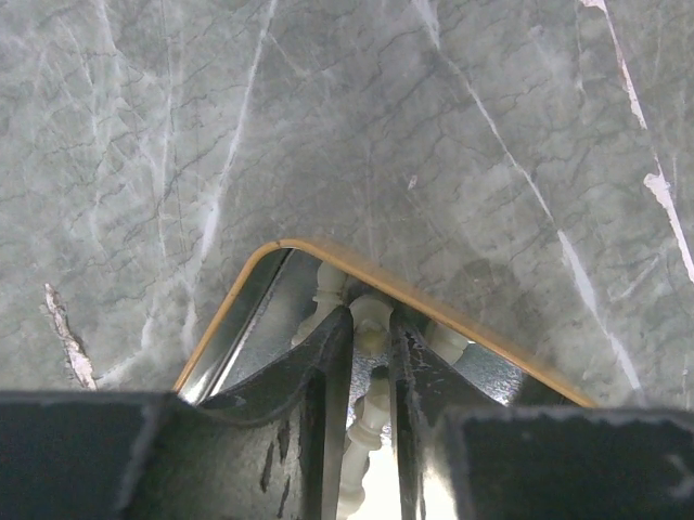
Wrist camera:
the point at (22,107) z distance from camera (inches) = 6.9
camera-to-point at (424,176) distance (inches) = 6.5
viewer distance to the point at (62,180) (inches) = 6.9
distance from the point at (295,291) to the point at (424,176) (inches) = 2.4
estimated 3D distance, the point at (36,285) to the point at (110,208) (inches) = 1.6
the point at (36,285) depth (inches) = 7.1
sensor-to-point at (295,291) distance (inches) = 6.6
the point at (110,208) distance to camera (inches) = 6.9
